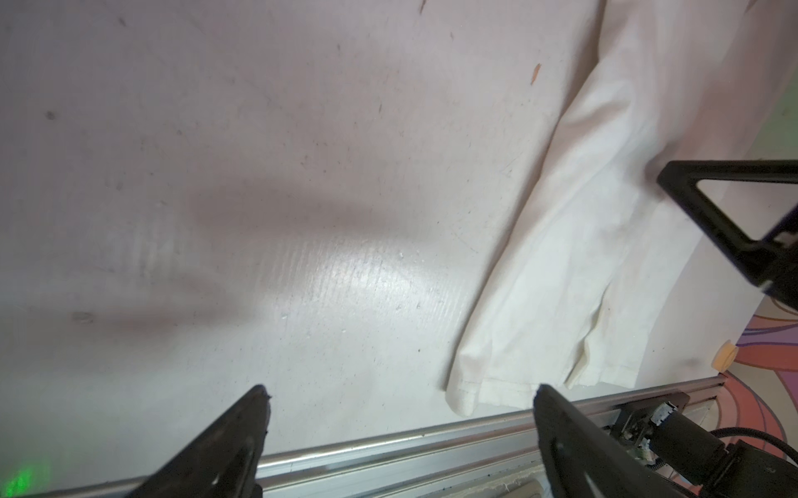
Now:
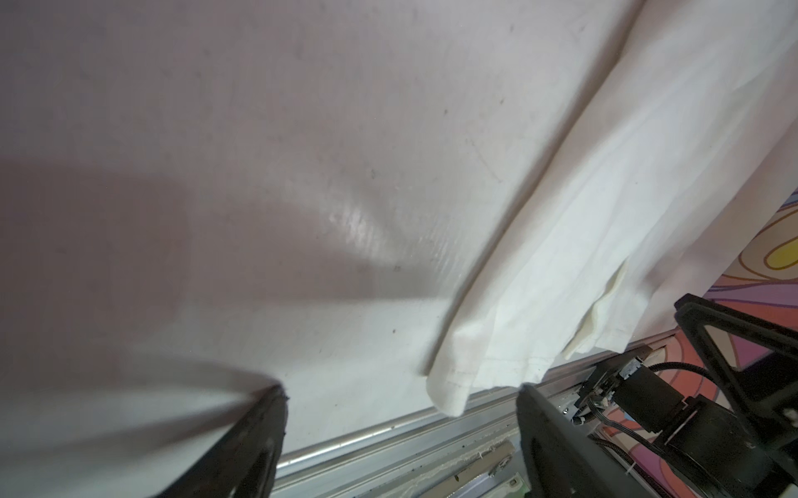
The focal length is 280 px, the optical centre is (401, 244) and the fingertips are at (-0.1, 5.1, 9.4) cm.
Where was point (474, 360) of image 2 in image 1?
[477, 374]
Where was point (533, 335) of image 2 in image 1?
[529, 361]
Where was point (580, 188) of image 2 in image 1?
[531, 251]
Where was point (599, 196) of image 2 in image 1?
[554, 254]
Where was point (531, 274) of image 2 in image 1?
[513, 311]
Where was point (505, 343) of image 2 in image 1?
[505, 367]
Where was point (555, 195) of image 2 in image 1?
[515, 254]
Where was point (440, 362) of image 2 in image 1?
[453, 376]
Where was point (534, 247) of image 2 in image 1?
[507, 291]
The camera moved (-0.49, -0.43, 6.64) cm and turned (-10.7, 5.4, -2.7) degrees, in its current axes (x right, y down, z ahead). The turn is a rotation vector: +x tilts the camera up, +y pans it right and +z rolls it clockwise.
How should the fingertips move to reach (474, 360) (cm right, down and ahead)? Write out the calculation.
Same point in image 1: (477, 374)
Lens distortion: small, but non-square pixels can throw off triangulation
Estimated depth ≈ 12.3 cm
Right of the camera ≈ 3.2 cm
Down from the camera ≈ 4.8 cm
Offset = (right, down, depth) − fingertips = (3.2, 4.8, 12.3) − (-0.1, 5.1, 9.4) = (3.3, -0.3, 2.9) cm
Would the fingertips close on that exact spot? no
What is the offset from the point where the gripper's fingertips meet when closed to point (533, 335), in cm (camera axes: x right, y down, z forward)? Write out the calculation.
Same point in image 1: (529, 361)
Lens distortion: small
Without the rotation = (529, 361) rotated by (10.7, -5.4, 2.7) degrees = (488, 305)
Disparity in x = 488 − 533 = -45 px
Pixels from centre = 488 − 401 = 87 px
Depth = (focal length × move right − pixels from centre × move ahead) ÷ disparity = (280 × (-0.49) − 87 × 6.64) ÷ (-45) = (-137.2 − 577.68) ÷ (-45) = -714.88 ÷ (-45) = 15.9 cm
Right of the camera ≈ 7.5 cm
Down from the camera ≈ 4.8 cm
Offset = (right, down, depth) − fingertips = (7.5, 4.8, 15.9) − (-0.1, 5.1, 9.4) = (7.6, -0.3, 6.5) cm
Would the fingertips close on that exact spot? no
